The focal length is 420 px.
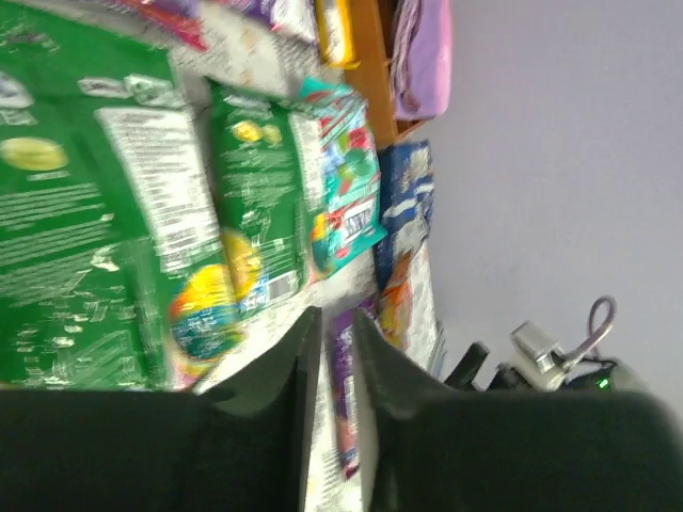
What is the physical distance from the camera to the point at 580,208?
77.4 cm

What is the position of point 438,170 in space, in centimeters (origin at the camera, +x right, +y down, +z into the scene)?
(18.9, -18.4, 83.1)

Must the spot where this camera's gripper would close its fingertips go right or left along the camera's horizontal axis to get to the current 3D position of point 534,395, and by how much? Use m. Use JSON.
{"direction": "right", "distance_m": 0.020}

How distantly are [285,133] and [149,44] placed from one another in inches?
4.09

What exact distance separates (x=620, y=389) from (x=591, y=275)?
1.444 ft

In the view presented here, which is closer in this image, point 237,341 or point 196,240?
point 196,240

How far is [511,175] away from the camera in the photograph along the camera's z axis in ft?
2.603

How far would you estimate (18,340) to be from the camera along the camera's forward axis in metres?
0.129

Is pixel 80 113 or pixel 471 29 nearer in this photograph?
pixel 80 113

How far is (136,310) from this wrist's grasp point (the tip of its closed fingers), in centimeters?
8.0

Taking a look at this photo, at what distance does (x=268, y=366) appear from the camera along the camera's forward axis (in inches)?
3.56

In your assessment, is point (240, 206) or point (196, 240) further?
point (240, 206)

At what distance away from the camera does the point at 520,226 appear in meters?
0.821

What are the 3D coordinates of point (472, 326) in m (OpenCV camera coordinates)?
(0.289, 0.147, 0.934)

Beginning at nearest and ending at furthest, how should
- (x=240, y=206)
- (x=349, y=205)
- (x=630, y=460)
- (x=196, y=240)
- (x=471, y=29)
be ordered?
(x=630, y=460) < (x=196, y=240) < (x=240, y=206) < (x=349, y=205) < (x=471, y=29)

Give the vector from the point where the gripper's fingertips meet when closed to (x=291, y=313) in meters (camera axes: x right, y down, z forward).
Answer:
(-0.038, 0.023, 0.185)

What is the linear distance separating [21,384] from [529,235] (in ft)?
2.762

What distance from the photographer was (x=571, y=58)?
0.701 meters

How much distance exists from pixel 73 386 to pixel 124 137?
0.327ft

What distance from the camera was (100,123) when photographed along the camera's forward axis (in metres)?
0.162

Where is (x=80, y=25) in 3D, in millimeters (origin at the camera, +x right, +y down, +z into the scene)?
(-107, -96, 166)

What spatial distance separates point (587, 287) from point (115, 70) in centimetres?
87.3

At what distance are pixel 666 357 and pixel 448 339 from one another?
418 millimetres

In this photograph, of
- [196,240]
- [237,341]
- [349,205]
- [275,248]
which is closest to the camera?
[196,240]

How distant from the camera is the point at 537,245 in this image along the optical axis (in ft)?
2.701

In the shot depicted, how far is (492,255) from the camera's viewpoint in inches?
33.76

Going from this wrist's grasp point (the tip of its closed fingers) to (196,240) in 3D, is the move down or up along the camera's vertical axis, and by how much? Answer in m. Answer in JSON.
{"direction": "up", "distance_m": 0.029}
